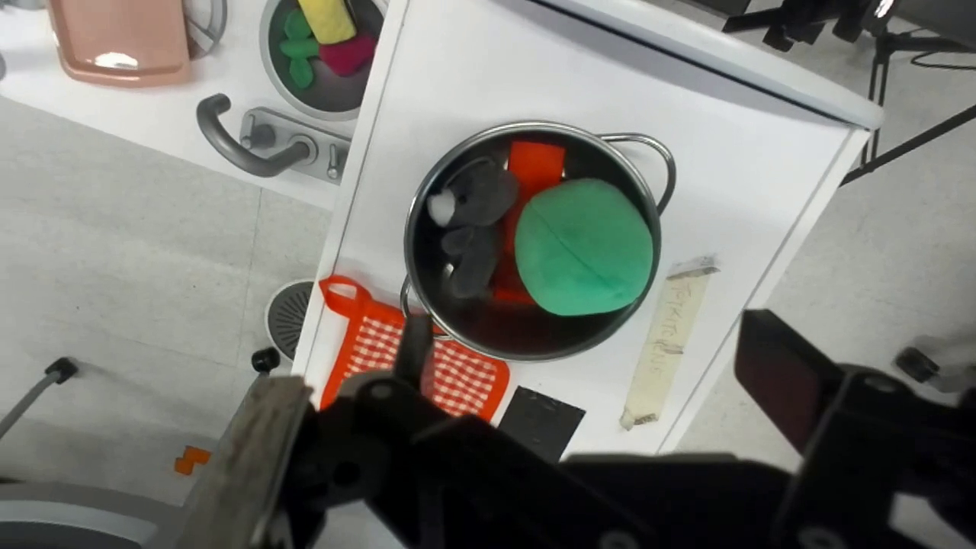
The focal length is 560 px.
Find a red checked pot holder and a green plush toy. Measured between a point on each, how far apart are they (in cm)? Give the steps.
Red checked pot holder: at (469, 374), depth ≈ 34.6 cm
Green plush toy: at (584, 245), depth ≈ 24.2 cm
Gap in the image plane ≈ 9.2 cm
Depth gap = 34.6 - 24.2 = 10.4 cm
Distance = √(gap in the image plane² + depth gap²) = √(9.2² + 10.4²) = 13.9 cm
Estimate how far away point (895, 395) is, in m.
0.111
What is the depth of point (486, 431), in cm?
9.3
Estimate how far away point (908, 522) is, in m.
1.379
